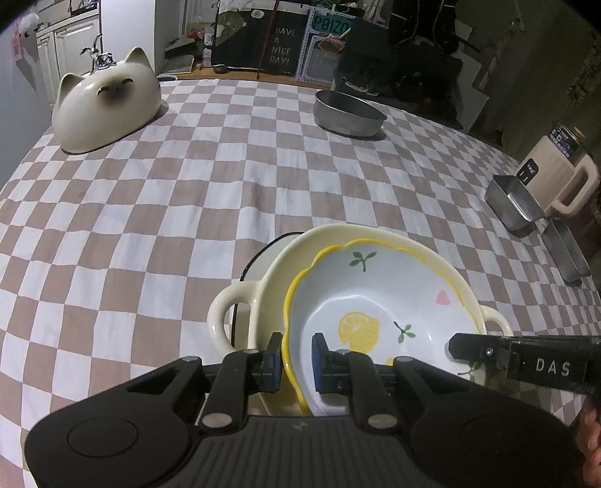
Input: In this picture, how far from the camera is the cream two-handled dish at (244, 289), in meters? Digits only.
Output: 0.154
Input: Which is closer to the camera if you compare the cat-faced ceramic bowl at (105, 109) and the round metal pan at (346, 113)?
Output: cat-faced ceramic bowl
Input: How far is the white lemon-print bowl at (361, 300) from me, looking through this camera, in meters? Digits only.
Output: 0.200
